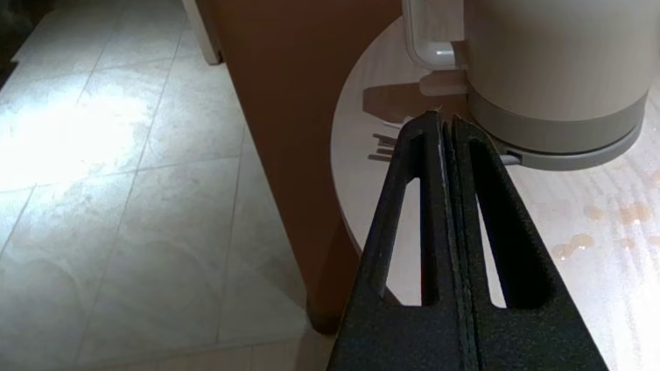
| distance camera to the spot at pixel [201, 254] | 4.9 feet |
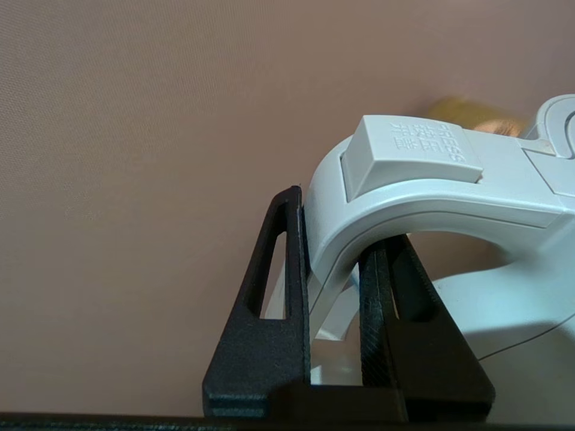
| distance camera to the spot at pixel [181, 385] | 1.6 feet |
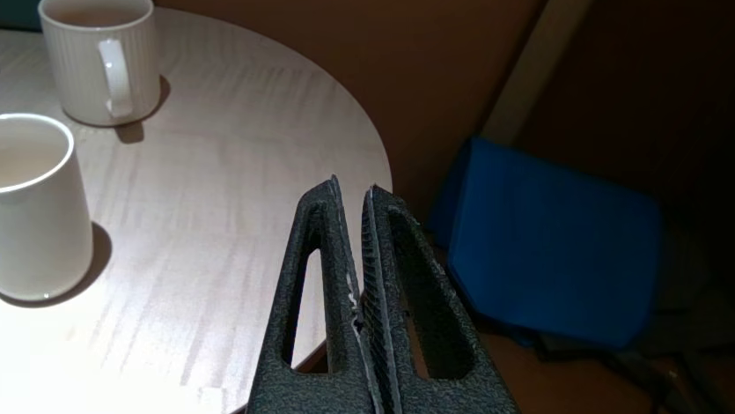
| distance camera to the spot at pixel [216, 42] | 2.1 feet |
